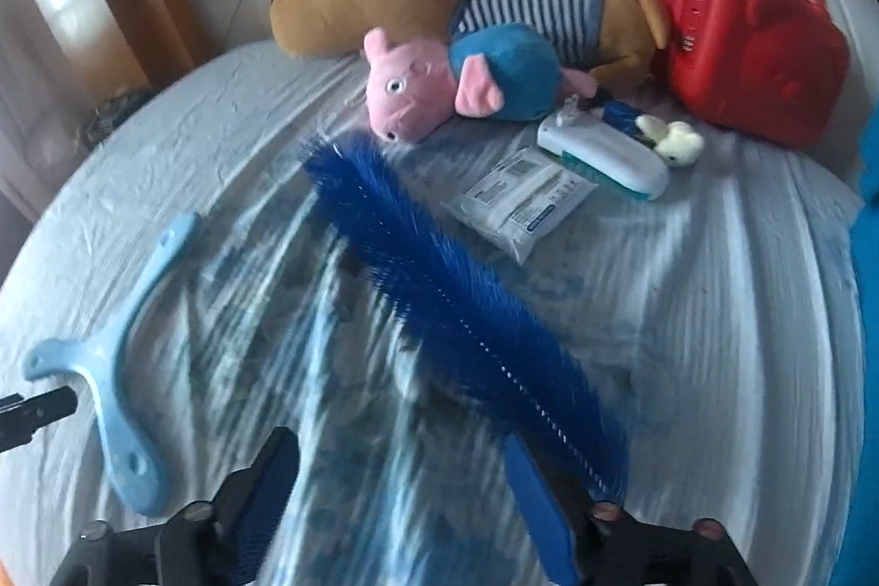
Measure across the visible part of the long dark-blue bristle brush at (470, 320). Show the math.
Physical size ≈ 6.1 cm
Edges: (426, 361), (505, 289)
Size in pixels = √((505 − 426)² + (361 − 289)²) = 107 px
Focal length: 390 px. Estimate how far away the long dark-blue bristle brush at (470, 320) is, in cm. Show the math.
Distance from the camera = focal length × physical size / size in pixels = 390 × 6.1 / 107 = 22.2 cm
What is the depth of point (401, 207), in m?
0.244
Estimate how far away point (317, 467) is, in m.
0.204
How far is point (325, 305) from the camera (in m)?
0.251
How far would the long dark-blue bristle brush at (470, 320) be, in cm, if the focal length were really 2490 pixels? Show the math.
Distance from the camera = focal length × physical size / size in pixels = 2490 × 6.1 / 107 = 142.0 cm
